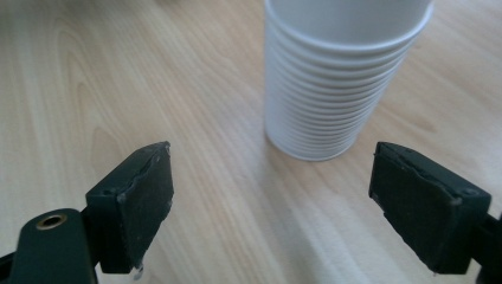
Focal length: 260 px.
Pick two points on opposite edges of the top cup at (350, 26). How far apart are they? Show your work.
Real size ≈ 6.0 cm
Opposite edges: (278, 26), (423, 26)
Size in the image = 423 - 278 = 145 px
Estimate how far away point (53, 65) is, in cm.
24.8
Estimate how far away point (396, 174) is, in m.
0.082
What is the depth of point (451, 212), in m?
0.063
